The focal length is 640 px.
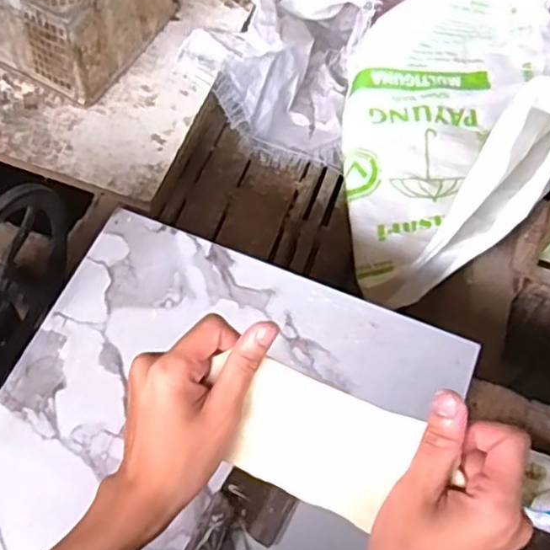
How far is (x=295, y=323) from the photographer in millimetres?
793

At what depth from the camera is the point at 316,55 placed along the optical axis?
1.573 meters

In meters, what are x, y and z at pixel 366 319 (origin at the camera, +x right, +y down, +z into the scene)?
(0.108, 0.060, 0.812)

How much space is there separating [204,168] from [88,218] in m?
0.353

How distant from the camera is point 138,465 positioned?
0.373m

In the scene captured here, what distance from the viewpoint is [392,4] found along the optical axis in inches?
54.49

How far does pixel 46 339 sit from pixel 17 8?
0.696m

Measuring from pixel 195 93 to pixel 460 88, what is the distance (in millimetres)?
506

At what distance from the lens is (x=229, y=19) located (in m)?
1.388

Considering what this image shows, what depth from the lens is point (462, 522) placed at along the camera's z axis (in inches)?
13.21

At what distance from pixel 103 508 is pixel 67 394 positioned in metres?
0.360

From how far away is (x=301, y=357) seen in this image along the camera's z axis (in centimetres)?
77.2

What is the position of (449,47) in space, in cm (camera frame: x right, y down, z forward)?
(32.7, -43.1, 135.9)

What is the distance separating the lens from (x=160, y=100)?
125.2cm

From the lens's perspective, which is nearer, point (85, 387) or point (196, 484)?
point (196, 484)

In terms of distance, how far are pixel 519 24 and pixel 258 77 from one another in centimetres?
51.1

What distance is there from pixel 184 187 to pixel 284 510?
0.854 metres

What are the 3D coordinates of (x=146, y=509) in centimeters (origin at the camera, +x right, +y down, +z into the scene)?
(-7.9, 14.2, 36.9)

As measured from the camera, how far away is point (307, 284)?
2.711 ft
